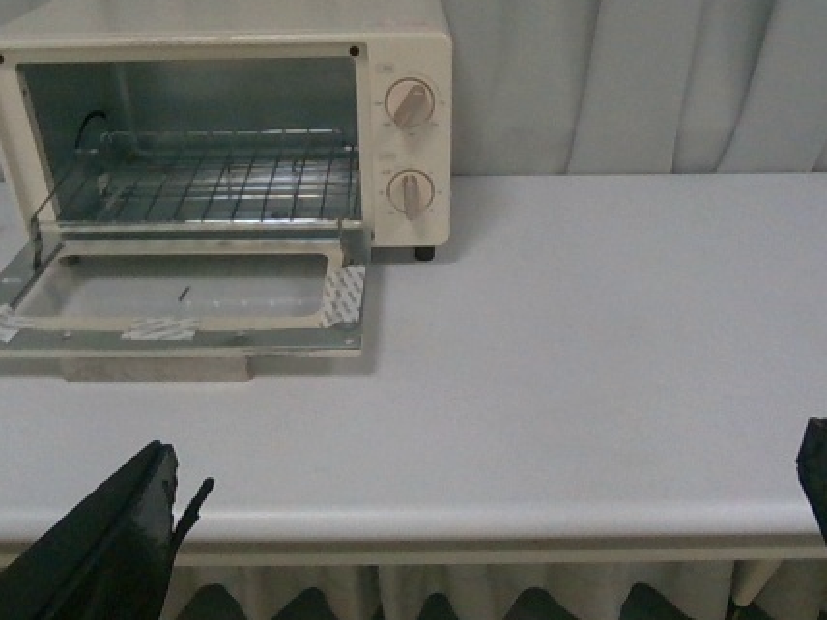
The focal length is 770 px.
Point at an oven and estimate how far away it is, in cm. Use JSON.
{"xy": [211, 147], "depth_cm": 75.7}
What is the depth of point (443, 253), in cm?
69.9
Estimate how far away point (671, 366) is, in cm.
54.9
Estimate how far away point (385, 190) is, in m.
0.613
